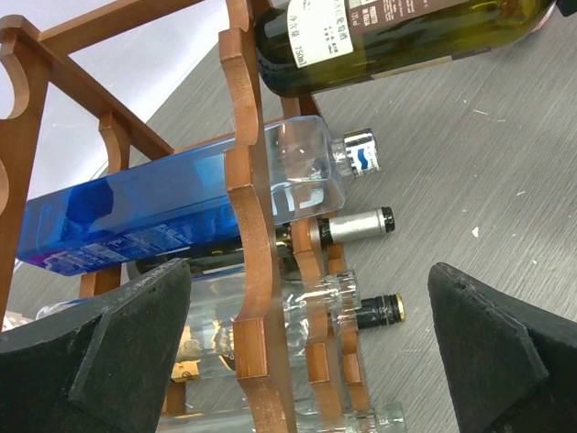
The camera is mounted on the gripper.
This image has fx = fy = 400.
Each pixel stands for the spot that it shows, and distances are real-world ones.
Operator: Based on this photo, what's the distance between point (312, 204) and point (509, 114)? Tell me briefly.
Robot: Just about 30.1 centimetres.
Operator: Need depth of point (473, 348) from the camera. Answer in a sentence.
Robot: It's about 10.2 centimetres away.
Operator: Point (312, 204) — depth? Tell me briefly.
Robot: Estimated at 30.5 centimetres.
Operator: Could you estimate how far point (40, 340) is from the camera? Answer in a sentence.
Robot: I'd say 7.5 centimetres.
